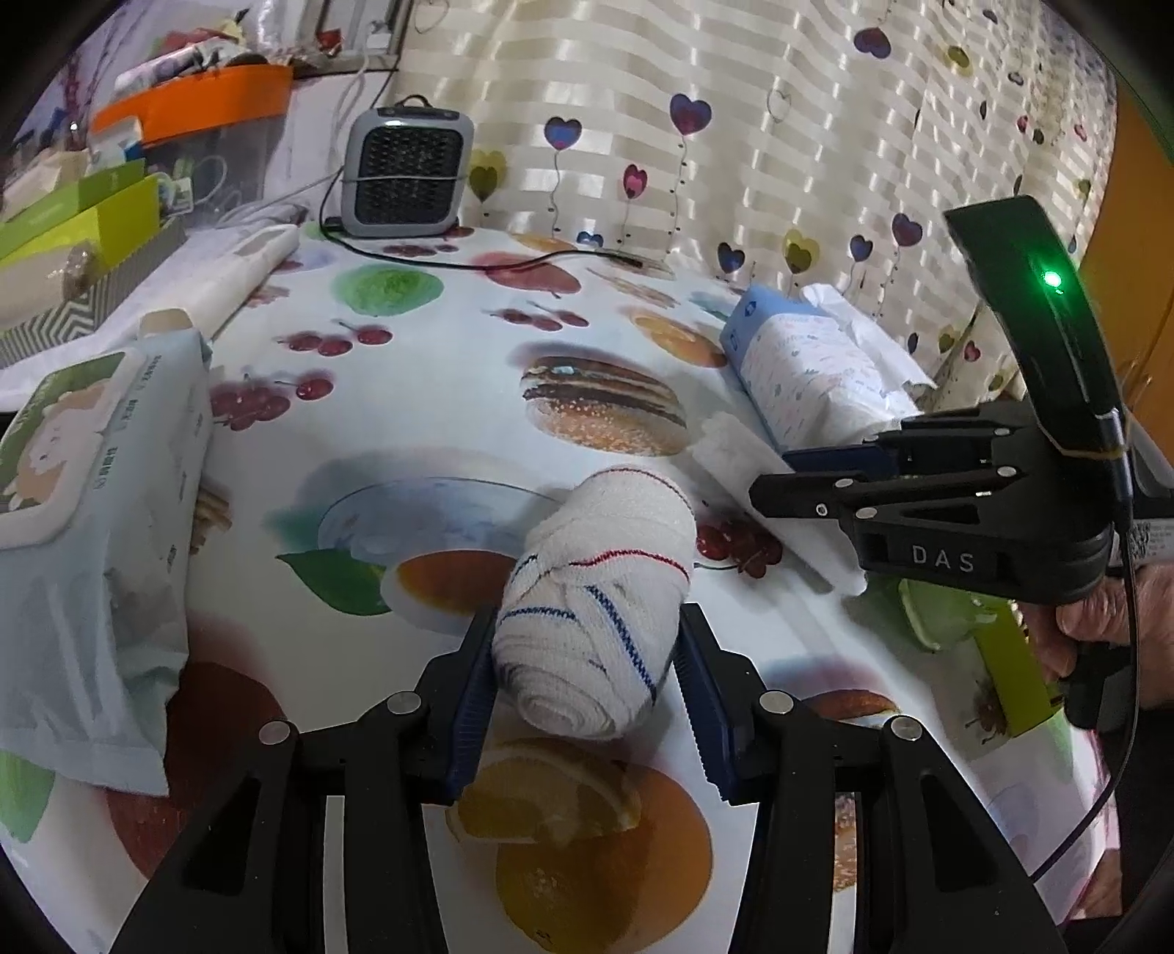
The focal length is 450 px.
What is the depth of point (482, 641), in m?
0.099
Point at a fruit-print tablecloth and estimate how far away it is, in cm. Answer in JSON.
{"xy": [441, 412], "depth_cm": 20.2}
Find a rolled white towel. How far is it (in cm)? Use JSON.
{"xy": [599, 588], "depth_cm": 9.7}
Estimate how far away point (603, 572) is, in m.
0.099
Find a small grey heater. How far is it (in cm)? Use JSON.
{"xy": [408, 173], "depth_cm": 30.8}
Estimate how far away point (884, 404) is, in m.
0.218
